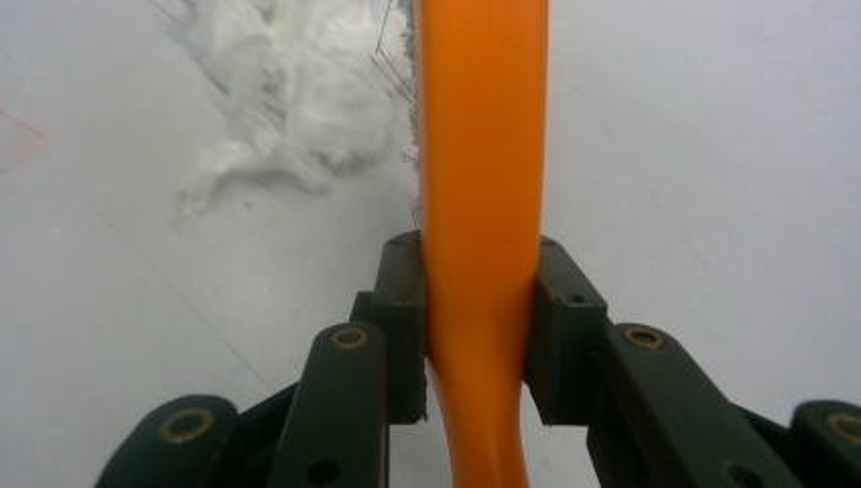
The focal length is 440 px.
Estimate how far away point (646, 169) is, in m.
0.20
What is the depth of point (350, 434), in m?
0.05
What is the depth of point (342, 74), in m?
0.22
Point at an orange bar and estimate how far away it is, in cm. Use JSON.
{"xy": [480, 35], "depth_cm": 7.3}
